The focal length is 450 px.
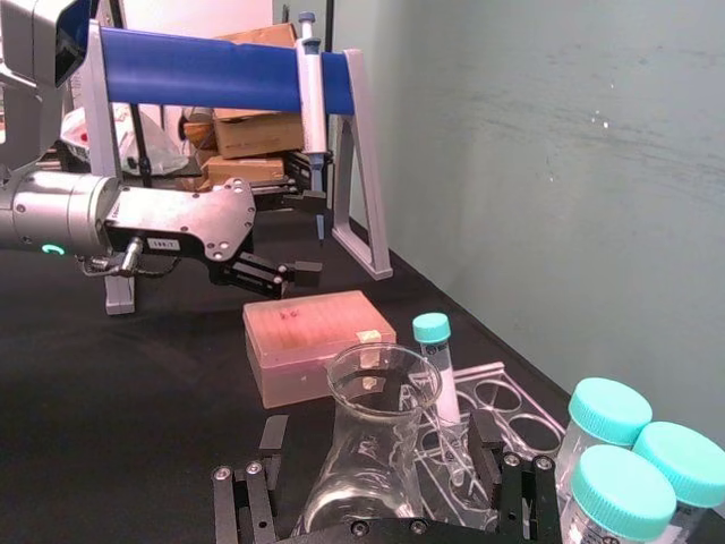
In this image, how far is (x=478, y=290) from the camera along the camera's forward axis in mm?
1069

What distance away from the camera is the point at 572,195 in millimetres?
791

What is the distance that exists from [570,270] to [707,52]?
14.79 inches

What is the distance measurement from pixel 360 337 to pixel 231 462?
0.134m

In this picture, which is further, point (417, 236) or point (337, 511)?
point (417, 236)

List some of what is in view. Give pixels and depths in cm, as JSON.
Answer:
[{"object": "flask", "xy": [363, 489], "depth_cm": 18.4}]

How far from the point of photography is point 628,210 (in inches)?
27.59

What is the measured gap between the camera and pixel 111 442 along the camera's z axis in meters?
0.314

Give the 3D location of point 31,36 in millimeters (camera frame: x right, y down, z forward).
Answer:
(-154, -111, 207)

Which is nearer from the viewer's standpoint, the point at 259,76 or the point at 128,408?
the point at 128,408

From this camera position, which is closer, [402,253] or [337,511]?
[337,511]

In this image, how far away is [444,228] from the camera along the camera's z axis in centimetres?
116.1

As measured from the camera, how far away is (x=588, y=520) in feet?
0.561

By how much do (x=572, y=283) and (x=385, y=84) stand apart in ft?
2.753

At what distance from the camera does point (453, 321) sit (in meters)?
0.508

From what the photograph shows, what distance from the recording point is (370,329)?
0.380 m

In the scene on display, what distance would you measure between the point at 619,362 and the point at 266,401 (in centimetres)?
65.2

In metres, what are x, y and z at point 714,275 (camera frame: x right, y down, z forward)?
(0.483, 0.003, 0.603)
